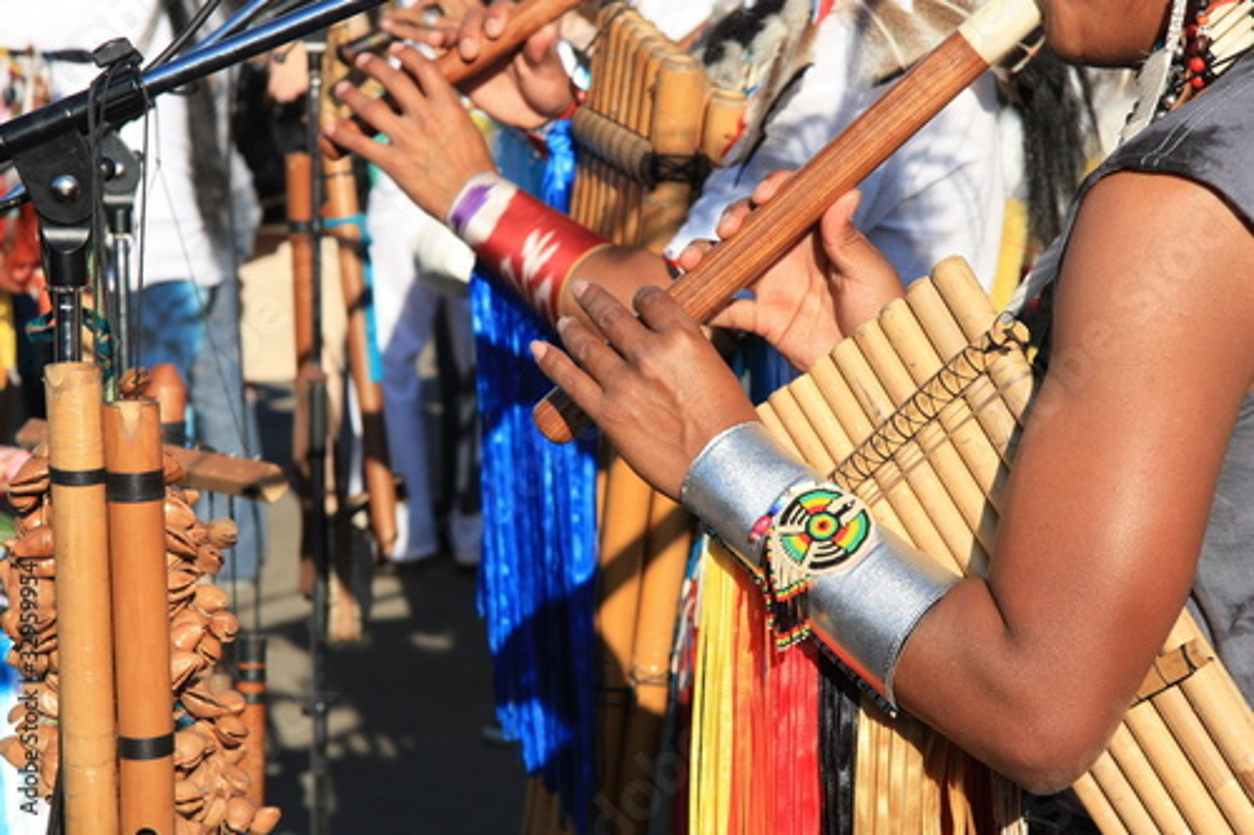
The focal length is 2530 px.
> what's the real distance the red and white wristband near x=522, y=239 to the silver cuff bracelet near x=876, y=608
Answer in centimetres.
81
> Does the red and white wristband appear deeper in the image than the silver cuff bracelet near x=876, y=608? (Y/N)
Y.
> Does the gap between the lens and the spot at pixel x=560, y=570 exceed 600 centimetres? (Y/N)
N.
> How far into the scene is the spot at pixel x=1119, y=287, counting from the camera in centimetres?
155
